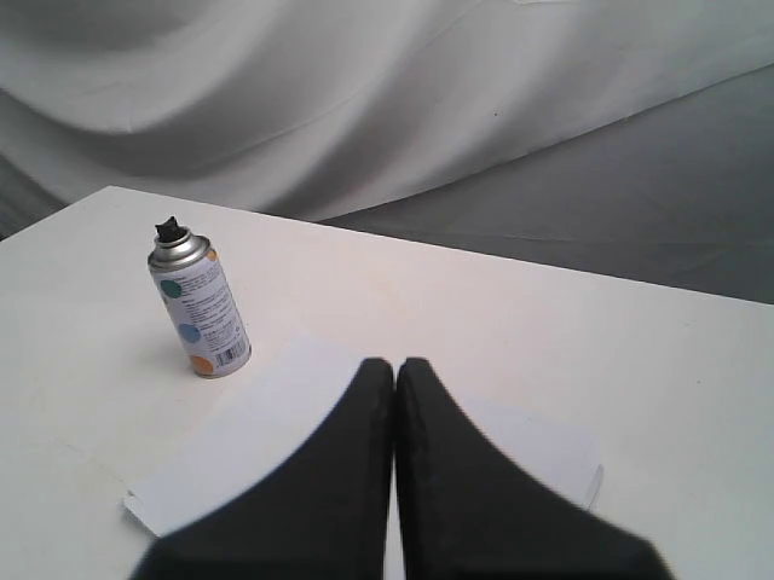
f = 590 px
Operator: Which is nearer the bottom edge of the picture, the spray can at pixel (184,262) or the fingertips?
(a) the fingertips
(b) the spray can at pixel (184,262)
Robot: (a)
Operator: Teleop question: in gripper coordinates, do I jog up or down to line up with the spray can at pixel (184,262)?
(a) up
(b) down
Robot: (b)
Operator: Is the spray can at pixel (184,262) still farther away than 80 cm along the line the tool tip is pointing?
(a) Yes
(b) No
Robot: (b)
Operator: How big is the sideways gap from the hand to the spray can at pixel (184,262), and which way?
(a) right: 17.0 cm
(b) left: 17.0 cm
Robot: (b)
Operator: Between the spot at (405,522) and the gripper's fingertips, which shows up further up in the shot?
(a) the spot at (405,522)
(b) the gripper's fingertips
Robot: (b)
